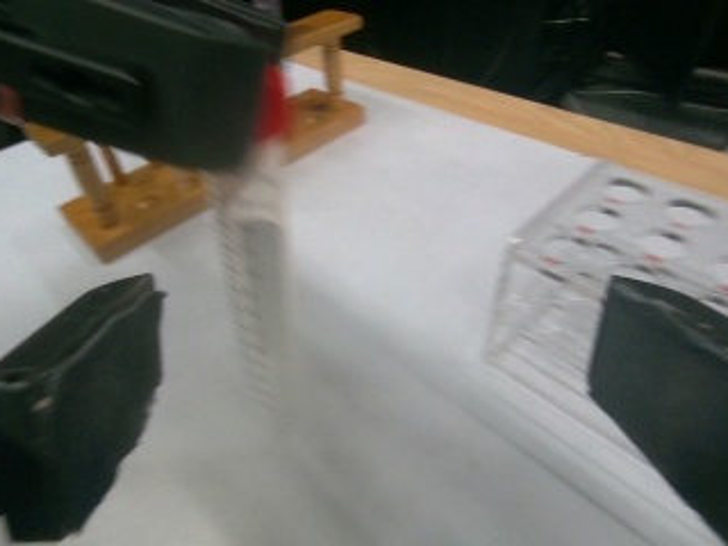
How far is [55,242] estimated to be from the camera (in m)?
0.321

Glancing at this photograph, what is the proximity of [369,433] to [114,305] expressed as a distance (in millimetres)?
161

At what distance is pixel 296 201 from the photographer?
342 mm

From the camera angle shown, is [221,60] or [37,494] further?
[221,60]

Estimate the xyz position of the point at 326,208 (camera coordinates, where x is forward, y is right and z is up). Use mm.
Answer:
(334, -26, 44)

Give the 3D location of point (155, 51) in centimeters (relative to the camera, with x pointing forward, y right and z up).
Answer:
(7.2, -3.2, 3.4)

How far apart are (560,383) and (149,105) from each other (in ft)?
0.689

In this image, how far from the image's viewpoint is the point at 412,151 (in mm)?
382

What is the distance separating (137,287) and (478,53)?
1.569 m

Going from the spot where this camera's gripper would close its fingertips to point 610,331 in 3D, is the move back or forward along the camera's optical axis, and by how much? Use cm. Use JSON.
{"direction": "back", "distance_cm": 2.5}

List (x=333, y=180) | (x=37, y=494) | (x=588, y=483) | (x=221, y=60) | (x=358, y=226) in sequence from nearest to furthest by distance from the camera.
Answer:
(x=37, y=494), (x=221, y=60), (x=588, y=483), (x=358, y=226), (x=333, y=180)

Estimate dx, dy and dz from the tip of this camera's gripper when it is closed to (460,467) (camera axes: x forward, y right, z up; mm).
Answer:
(89, 39, -72)

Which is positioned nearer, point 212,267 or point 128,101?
point 128,101

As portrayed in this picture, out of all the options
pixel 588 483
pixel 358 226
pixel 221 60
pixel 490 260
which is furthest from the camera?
pixel 358 226

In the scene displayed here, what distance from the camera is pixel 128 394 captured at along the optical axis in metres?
0.071

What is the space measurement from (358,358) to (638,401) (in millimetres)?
168

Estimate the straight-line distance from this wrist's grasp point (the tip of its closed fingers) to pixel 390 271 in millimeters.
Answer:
175

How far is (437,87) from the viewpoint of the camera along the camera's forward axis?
0.510 m

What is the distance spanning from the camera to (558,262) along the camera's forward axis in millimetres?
186

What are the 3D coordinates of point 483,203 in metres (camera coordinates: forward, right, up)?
(0.330, 0.077, 0.045)

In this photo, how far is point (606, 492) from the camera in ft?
0.635

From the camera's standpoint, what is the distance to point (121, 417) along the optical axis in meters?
0.069

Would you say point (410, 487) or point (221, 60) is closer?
point (221, 60)

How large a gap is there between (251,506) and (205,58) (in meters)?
0.174

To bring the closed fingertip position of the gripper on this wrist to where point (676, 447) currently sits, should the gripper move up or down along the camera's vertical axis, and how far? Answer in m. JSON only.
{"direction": "down", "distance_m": 0.019}

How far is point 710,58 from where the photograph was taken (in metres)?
1.766

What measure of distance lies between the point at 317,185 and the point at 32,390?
314 mm
